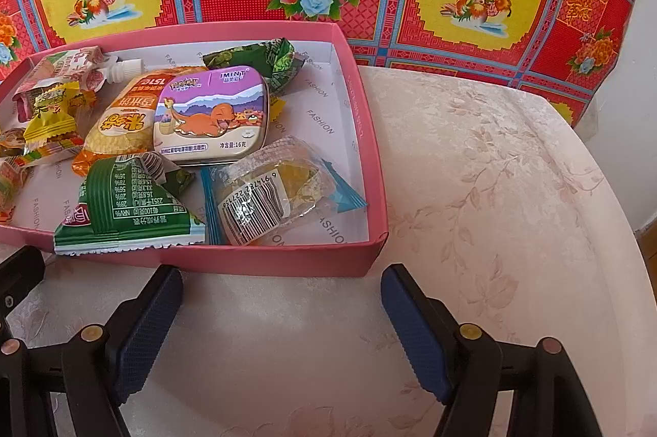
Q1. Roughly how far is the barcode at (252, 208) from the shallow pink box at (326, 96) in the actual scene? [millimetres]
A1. 98 mm

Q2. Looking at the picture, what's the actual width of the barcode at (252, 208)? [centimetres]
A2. 2.7 cm

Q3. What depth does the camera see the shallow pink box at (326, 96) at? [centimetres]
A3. 18.8 cm

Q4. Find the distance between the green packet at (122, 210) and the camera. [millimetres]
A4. 91 mm

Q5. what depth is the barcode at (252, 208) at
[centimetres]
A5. 12.4 cm

